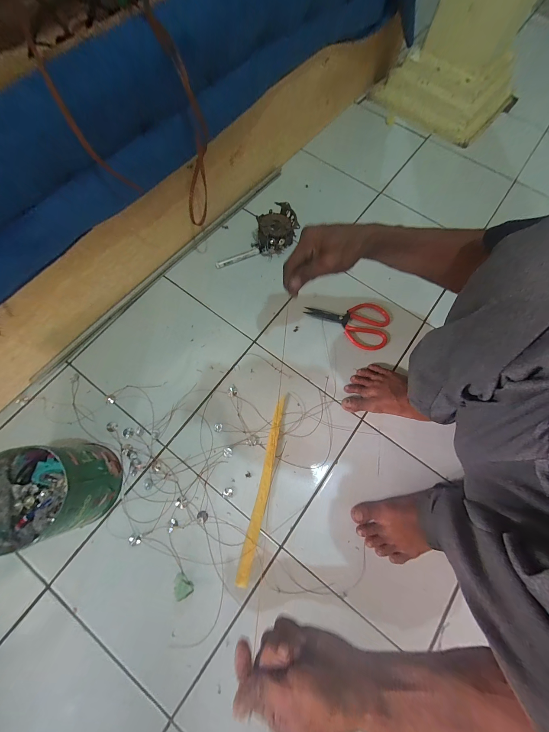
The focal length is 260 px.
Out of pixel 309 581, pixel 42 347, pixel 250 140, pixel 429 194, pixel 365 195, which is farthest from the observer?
pixel 429 194

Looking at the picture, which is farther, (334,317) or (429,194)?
(429,194)

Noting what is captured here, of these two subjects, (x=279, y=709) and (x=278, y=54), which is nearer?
(x=279, y=709)

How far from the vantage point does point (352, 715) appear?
0.245 metres

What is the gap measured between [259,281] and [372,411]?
0.415 meters

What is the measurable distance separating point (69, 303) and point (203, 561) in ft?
1.830

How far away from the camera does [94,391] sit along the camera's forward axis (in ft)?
1.880

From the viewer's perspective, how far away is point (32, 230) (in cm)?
40.0

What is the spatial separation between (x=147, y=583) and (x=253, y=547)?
0.195m

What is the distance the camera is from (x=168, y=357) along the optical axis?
23.55 inches

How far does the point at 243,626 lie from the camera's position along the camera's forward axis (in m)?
0.457

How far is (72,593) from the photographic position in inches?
17.83

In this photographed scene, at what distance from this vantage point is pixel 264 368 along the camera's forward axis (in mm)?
598

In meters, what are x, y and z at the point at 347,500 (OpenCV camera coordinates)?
(0.146, 0.269, 0.521)

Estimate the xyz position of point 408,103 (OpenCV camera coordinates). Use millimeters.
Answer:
(423, -826, 818)

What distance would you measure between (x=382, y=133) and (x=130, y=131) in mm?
822

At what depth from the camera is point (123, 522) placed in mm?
492

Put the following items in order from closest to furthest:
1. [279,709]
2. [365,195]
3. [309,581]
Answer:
[279,709] → [309,581] → [365,195]

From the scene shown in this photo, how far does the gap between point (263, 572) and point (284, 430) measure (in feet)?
0.840

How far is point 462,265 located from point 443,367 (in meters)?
0.138

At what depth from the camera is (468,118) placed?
29.94 inches

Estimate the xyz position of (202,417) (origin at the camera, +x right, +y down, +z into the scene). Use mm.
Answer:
(-155, 110, 560)

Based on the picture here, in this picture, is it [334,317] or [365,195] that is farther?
[365,195]
